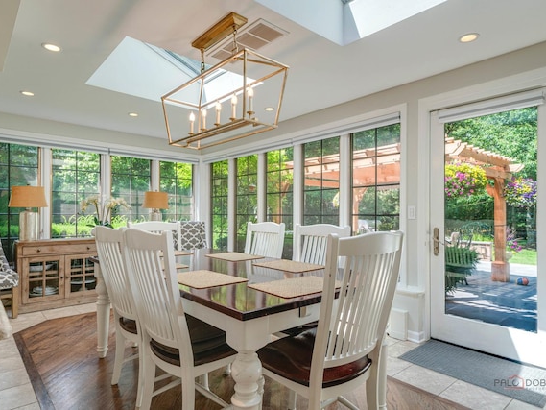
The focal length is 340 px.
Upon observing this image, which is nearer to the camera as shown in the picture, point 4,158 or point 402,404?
point 402,404

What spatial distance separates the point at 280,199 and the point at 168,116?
178cm

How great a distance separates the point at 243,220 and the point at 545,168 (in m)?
3.79

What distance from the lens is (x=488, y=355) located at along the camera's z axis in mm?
2647

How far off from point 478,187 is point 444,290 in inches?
36.7

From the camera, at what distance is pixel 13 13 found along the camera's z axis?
176 centimetres

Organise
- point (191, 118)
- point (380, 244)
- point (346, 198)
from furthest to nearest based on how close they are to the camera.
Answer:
point (346, 198)
point (191, 118)
point (380, 244)

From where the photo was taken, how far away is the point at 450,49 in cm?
250

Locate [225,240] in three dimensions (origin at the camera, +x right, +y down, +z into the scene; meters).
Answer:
(-0.79, 0.58, 5.64)

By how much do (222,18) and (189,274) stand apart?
1547mm

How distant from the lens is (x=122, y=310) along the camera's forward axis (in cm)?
207

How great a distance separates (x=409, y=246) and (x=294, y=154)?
6.20ft

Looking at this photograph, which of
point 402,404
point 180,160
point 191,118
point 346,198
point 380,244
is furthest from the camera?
point 180,160

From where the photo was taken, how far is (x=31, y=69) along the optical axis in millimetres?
2923

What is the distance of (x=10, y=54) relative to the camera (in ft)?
8.64

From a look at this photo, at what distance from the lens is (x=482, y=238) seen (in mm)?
2806

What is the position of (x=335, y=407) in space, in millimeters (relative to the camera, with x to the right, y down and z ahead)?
(360, 1166, 1966)

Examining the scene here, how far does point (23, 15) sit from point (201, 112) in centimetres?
118

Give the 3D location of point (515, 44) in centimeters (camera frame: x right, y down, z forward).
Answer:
(174, -115, 242)

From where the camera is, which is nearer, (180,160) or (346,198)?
(346,198)

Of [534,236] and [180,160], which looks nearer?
[534,236]

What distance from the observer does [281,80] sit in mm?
3107

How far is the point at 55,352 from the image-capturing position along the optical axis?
9.10ft
